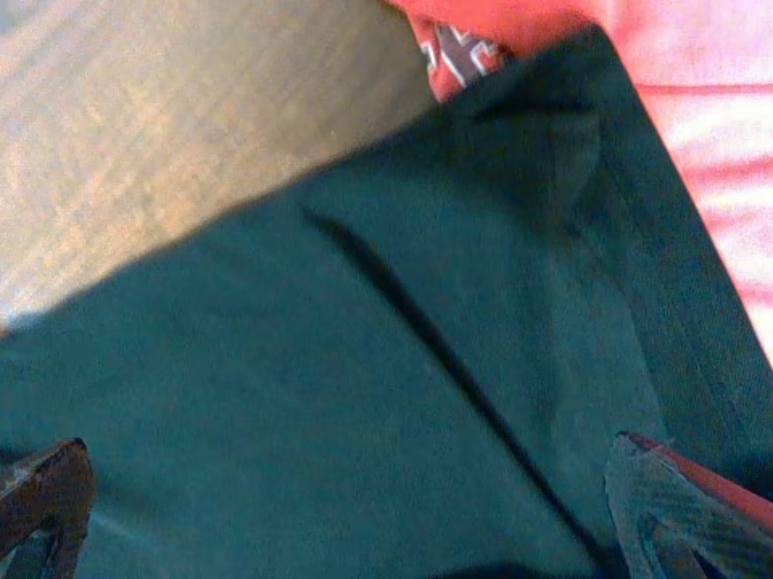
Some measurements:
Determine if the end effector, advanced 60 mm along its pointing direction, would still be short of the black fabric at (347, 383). Yes.
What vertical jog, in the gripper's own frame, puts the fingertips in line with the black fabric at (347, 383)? 65 mm down.
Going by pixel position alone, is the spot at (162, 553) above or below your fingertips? Below.
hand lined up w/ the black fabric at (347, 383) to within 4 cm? No.
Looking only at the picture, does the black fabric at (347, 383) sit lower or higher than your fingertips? Higher.
